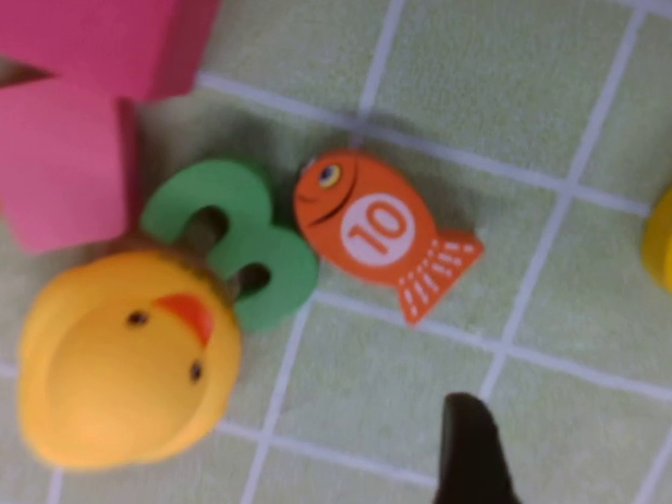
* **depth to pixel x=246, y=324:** 152 mm
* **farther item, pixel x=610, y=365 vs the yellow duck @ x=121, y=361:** pixel x=610, y=365
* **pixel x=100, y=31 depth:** 117 mm
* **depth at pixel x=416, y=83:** 145 mm
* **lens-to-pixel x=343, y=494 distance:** 181 mm
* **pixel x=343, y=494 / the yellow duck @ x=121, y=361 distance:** 81 mm
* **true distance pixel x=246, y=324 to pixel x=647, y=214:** 97 mm
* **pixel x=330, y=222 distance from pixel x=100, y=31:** 57 mm
